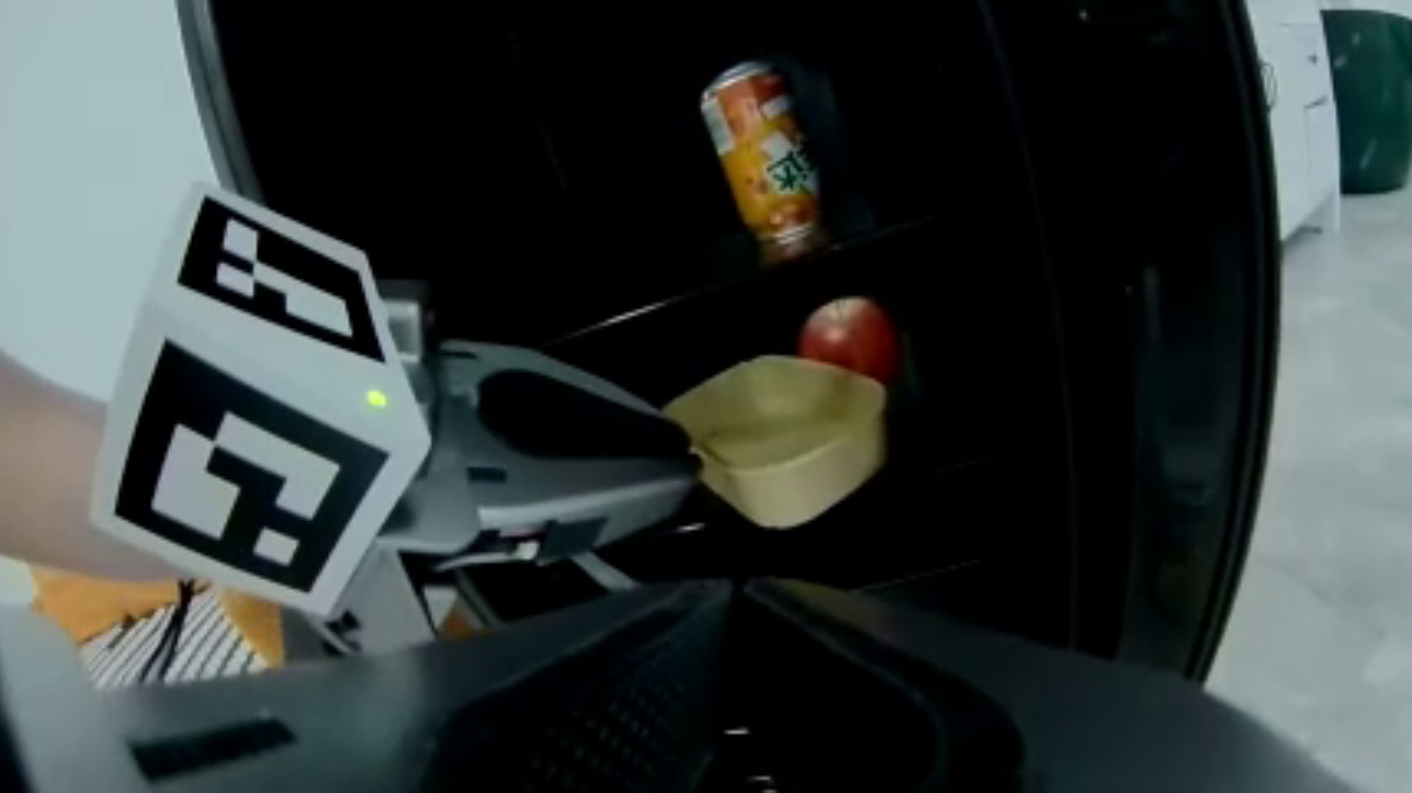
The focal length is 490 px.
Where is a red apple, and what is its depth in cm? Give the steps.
Location: (854, 337)
Edge pixels: (809, 320), (897, 348)
Span in pixels = sqrt((897 - 809)**2 + (348 - 320)**2) = 92 px
True span ~ 6.6 cm
Depth = focal length * true span / span in pixels = 490 * 6.6 / 92 = 35.2 cm
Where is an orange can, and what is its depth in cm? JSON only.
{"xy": [752, 113], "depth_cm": 29.7}
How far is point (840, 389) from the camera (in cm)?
32.8
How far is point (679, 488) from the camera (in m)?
0.186
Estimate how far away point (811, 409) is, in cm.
33.4
